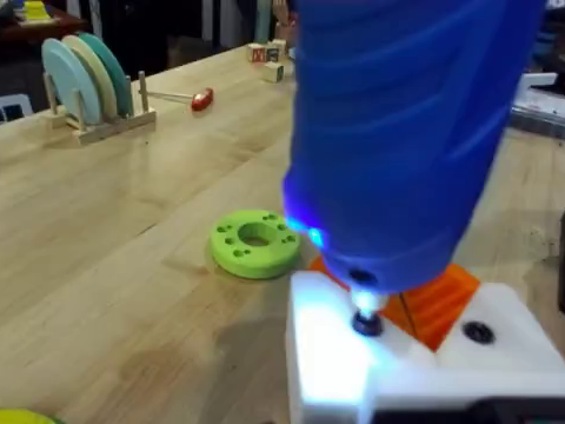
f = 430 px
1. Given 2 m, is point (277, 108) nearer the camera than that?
Yes
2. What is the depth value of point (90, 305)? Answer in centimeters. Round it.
It's roughly 35 cm from the lens.
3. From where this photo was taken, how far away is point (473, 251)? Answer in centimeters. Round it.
It's roughly 47 cm from the lens.
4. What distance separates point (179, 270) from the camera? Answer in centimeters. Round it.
About 40 cm.
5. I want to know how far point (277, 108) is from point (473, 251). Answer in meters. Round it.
Best guess: 0.41 m.
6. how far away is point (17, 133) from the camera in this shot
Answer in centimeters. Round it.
About 57 cm.
